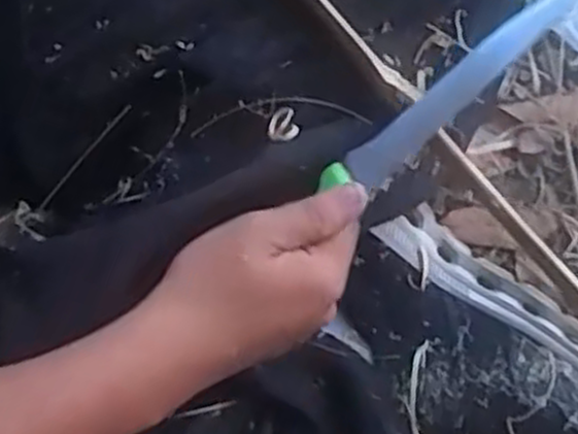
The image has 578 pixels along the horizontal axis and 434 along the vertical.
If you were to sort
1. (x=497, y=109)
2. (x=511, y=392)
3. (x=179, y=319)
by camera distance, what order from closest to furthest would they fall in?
1. (x=179, y=319)
2. (x=511, y=392)
3. (x=497, y=109)

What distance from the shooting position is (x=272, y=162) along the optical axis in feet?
1.326

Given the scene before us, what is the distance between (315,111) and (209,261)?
0.319 ft

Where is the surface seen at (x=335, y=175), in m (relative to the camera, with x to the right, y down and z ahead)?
(0.023, -0.020, 0.403)

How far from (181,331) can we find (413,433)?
0.170 meters

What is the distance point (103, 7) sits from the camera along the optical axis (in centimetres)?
42.9

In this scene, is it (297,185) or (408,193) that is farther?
(408,193)

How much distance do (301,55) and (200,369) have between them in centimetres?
16.1

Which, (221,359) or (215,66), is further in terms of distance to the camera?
(215,66)

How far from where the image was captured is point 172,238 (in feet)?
1.292

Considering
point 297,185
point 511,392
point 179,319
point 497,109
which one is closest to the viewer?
point 179,319

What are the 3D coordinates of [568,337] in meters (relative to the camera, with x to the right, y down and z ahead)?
(0.154, 0.066, 0.449)

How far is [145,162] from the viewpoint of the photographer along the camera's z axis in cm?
45.1

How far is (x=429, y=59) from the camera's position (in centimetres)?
41.8

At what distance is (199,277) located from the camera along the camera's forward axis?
0.371m

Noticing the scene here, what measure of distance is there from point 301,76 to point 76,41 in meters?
0.123

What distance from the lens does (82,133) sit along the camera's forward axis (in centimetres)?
46.5

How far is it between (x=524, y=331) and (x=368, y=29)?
0.622 feet

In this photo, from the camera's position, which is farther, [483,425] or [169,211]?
[483,425]

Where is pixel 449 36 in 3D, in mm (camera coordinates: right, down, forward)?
(83, -93, 416)

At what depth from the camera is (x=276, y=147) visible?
405 mm

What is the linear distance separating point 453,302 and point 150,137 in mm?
197

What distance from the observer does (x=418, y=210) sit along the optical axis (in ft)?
1.644
